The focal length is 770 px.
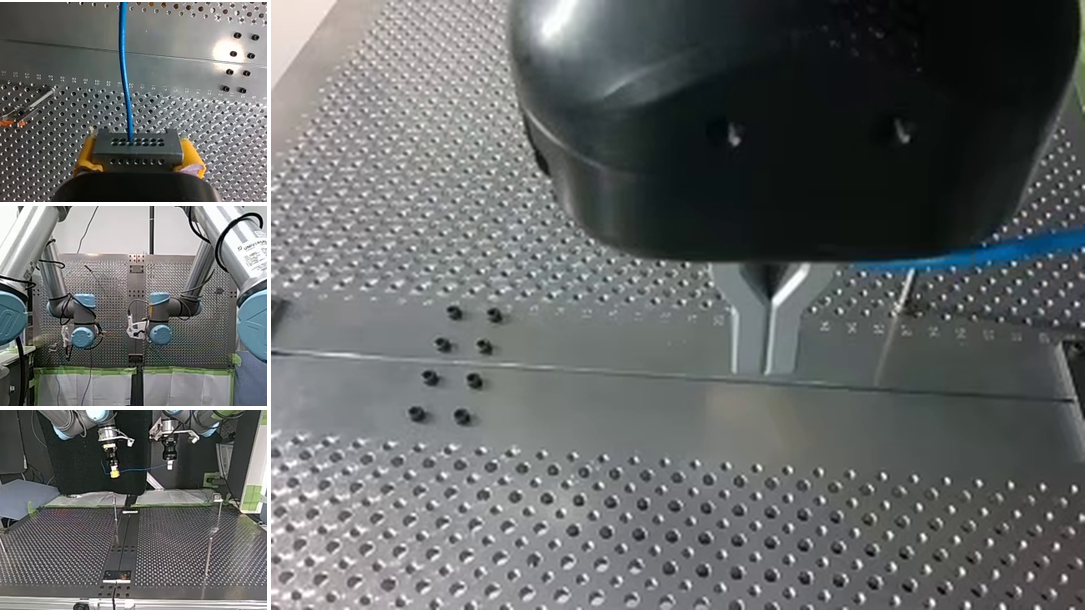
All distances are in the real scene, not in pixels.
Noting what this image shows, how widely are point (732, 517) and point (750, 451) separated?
4.9 centimetres

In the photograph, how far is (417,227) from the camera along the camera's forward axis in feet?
2.126

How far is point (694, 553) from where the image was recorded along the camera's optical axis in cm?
45.8

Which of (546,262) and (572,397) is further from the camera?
(546,262)

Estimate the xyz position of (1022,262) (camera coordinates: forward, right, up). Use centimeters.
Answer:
(61.4, 27.7, 3.4)

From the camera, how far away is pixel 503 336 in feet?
1.872

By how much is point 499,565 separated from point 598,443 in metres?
0.098

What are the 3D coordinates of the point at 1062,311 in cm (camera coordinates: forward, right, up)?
(58.1, 29.3, -0.5)

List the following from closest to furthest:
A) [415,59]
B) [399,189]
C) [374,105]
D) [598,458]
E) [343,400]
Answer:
[598,458] → [343,400] → [399,189] → [374,105] → [415,59]

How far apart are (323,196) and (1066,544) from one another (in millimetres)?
625

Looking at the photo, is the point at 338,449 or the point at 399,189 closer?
the point at 338,449

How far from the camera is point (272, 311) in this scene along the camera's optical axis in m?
0.585

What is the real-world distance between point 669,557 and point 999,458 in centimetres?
22.5

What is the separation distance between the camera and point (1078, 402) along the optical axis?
0.522 metres

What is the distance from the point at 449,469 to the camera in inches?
19.58

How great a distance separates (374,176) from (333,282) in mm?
128

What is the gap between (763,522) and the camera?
0.470 m

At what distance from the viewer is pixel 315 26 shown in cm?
89.0

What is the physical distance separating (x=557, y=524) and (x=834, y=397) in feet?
0.670

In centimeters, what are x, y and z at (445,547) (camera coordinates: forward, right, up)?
(46.2, -13.8, -14.5)

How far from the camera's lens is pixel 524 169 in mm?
699

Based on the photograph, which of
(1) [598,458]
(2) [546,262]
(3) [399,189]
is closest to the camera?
(1) [598,458]

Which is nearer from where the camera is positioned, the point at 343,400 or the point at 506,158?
the point at 343,400
